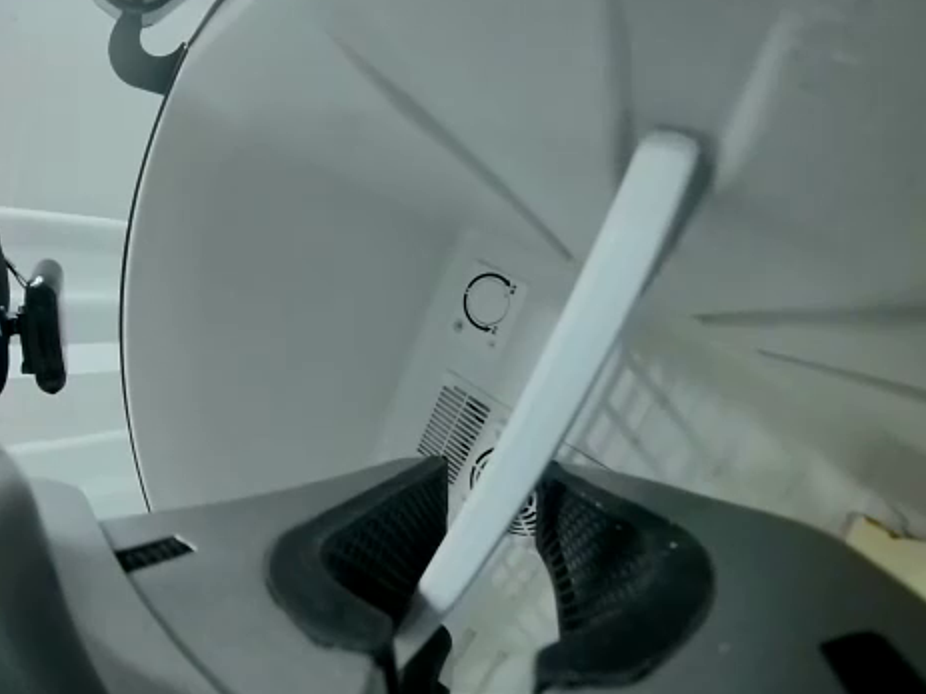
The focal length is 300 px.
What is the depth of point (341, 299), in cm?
17.4
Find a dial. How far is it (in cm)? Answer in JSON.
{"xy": [487, 299], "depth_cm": 23.0}
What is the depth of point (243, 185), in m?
0.10
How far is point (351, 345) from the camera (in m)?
0.20
